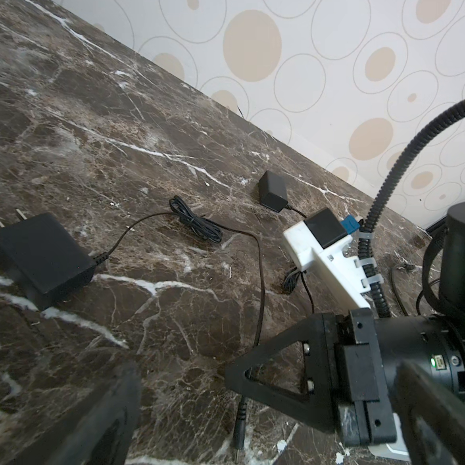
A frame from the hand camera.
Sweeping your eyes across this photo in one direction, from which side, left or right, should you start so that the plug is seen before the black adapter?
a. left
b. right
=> b
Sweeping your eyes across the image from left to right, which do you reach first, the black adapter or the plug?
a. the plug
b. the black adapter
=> b
